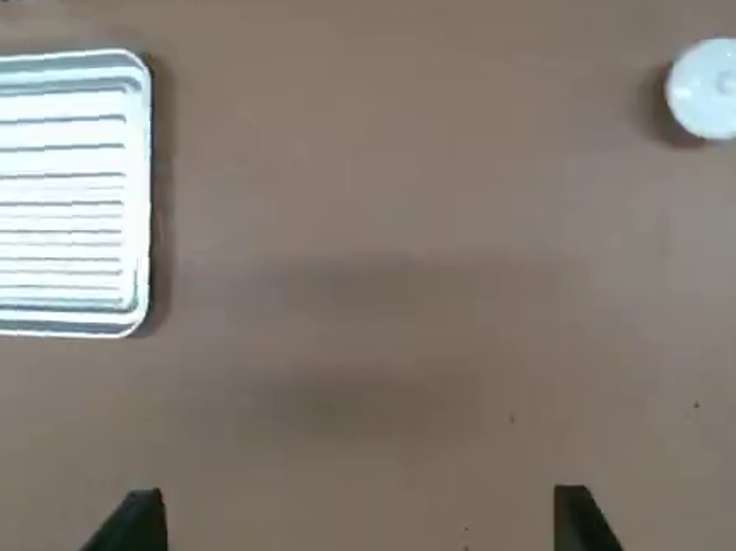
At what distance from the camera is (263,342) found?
1.451 ft

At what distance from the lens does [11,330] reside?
487 millimetres

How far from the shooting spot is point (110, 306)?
0.469 m

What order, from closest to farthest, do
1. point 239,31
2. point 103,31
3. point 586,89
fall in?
1. point 586,89
2. point 239,31
3. point 103,31

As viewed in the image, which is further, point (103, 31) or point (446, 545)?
point (103, 31)

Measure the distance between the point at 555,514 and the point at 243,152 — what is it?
35.6 cm

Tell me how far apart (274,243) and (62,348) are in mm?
181

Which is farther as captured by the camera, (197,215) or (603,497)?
(197,215)

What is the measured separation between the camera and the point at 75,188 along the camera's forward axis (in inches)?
18.72

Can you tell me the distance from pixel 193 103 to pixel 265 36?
0.218 feet

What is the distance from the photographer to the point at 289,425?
1.442 feet

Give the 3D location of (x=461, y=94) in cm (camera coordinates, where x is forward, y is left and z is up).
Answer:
(40.0, -5.8, 11.1)

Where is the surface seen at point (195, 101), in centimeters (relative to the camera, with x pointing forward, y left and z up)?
(45.0, 11.6, 11.8)

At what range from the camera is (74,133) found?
474mm

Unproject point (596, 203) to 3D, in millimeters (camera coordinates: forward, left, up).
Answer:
(381, -134, 42)

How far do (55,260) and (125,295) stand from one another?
0.209ft

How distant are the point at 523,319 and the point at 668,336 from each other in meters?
0.083

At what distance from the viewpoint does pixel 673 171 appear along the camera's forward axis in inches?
14.49

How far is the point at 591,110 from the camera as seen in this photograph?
1.245 feet

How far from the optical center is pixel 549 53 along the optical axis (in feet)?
1.263

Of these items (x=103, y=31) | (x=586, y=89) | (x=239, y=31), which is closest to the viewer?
(x=586, y=89)

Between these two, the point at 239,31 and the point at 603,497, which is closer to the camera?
the point at 603,497

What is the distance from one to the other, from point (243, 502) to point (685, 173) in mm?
348
